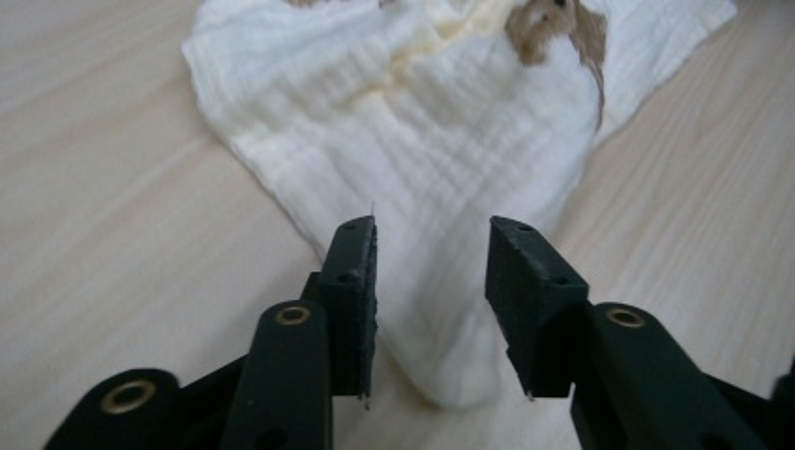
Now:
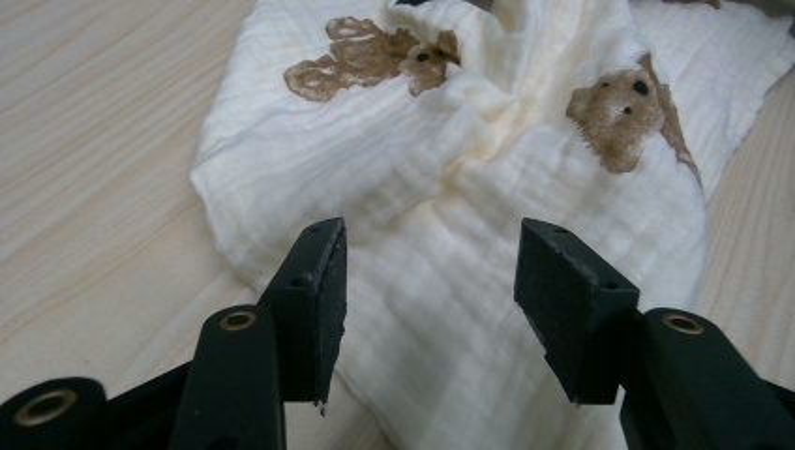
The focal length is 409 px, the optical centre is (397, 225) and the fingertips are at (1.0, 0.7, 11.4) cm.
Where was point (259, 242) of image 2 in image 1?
[234, 103]
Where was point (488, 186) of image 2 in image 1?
[427, 74]
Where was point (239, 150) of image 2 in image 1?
[224, 31]
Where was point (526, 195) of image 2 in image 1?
[457, 84]
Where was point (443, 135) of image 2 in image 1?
[394, 28]
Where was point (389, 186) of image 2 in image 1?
[345, 66]
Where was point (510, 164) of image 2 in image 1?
[448, 57]
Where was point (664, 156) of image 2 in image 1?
[568, 55]
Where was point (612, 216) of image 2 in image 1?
[520, 101]
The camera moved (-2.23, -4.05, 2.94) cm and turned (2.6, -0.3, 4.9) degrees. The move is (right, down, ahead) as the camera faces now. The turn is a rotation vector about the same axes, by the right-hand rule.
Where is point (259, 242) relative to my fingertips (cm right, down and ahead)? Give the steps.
Same point in image 1: (234, 103)
Lens distortion: small
With the camera's turn undone = (234, 103) rotated by (-2.6, 0.3, -4.9) degrees = (229, 137)
Disparity in y = 137 − 242 = -105 px
Pixels from centre = 137 − 225 = -88 px
Depth = (focal length × move down − pixels from centre × move ahead) ÷ disparity = (409 × (-4.05) − (-88) × 2.94) ÷ (-105) = (-1656.45 − (-258.72)) ÷ (-105) = -1397.73 ÷ (-105) = 13.3 cm
Right of the camera = (x − centre x) × depth ÷ focal length = (259 − 397) × 13.3 ÷ 409 = -4.5 cm
Down from the camera = (y − centre y) × depth ÷ focal length = (242 − 225) × 13.3 ÷ 409 = 0.6 cm
From the fingertips = (right, down, depth) − fingertips = (-4.5, 0.6, 13.3) − (1.0, 0.7, 11.4) = (-5.5, -0.1, 1.9) cm
Between the fingers? no
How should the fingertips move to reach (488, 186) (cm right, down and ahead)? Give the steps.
Same point in image 1: (427, 74)
Lens distortion: small
With the camera's turn undone = (427, 74) rotated by (-2.6, 0.3, -4.9) degrees = (417, 93)
Disparity in y = 93 − 186 = -93 px
Pixels from centre = 93 − 225 = -132 px
Depth = (focal length × move down − pixels from centre × move ahead) ÷ disparity = (409 × (-4.05) − (-132) × 2.94) ÷ (-93) = (-1656.45 − (-388.08)) ÷ (-93) = -1268.37 ÷ (-93) = 13.6 cm
Right of the camera = (x − centre x) × depth ÷ focal length = (488 − 397) × 13.6 ÷ 409 = 3.0 cm
Down from the camera = (y − centre y) × depth ÷ focal length = (186 − 225) × 13.6 ÷ 409 = -1.3 cm
From the fingertips = (right, down, depth) − fingertips = (3.0, -1.3, 13.6) − (1.0, 0.7, 11.4) = (2.0, -2.0, 2.2) cm
Between the fingers? no
